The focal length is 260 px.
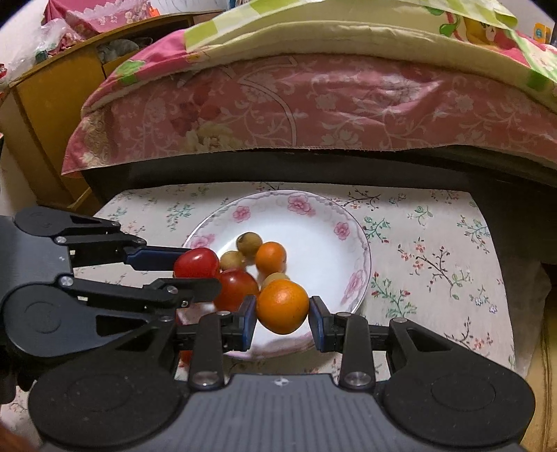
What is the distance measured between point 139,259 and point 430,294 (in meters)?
0.239

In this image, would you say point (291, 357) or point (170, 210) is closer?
point (291, 357)

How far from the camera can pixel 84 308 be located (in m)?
0.086

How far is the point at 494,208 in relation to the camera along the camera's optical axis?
10.30 inches

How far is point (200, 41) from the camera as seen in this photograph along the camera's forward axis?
0.781 ft

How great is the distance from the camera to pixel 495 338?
15.7 centimetres

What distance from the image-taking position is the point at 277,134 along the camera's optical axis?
11.16 inches

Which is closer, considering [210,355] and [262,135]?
[210,355]

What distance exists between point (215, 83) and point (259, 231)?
0.192 metres

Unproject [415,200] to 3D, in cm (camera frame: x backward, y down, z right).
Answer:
(-27.4, -4.8, 15.7)

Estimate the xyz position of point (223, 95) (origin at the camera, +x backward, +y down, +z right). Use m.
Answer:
(-0.273, -0.178, -0.071)

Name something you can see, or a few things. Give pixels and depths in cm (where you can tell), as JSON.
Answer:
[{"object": "orange", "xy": [283, 306], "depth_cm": 12.3}, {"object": "yellow wooden cabinet", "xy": [45, 115]}, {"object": "pink floral sheet", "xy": [313, 104], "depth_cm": 25.4}, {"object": "floral cloth", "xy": [435, 250], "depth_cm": 22.9}]

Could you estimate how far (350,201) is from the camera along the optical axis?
0.295 metres

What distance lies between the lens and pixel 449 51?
0.171 m

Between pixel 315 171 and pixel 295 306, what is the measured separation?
0.221 m

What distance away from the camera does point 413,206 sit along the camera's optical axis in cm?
27.2

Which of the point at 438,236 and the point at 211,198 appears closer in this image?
the point at 438,236

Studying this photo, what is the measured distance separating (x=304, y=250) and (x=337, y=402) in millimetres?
203
